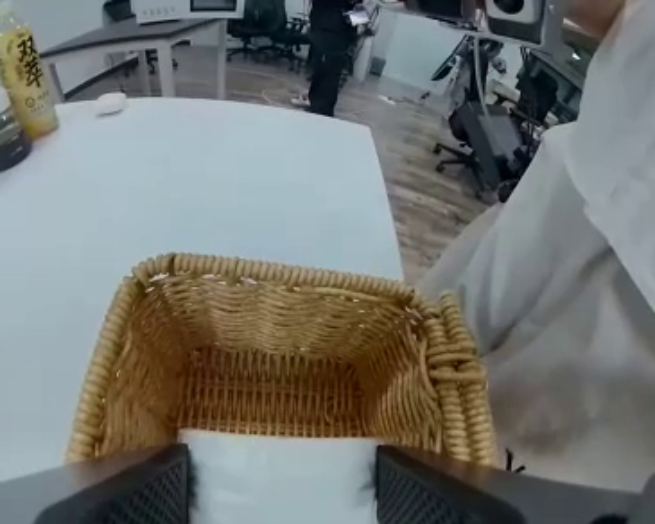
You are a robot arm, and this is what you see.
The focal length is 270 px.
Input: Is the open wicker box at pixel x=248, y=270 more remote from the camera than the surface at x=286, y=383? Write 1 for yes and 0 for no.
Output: 0
